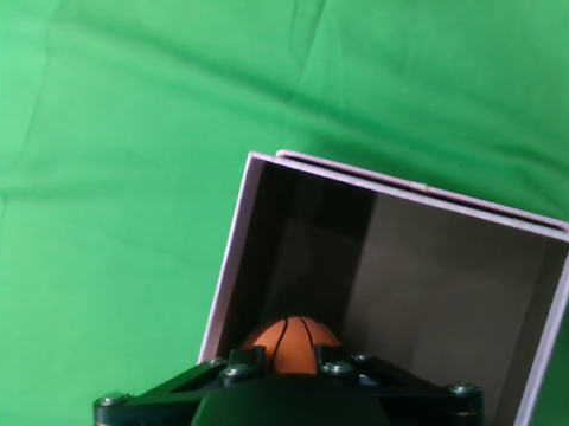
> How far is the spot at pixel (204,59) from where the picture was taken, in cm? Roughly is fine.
34 centimetres
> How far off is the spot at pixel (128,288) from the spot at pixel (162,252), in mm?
34 millimetres
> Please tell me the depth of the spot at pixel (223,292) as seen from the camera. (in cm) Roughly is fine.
26 centimetres
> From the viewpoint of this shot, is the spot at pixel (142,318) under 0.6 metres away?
yes
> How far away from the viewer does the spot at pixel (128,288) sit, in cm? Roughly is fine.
35 centimetres
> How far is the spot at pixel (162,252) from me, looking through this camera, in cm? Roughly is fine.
35 centimetres
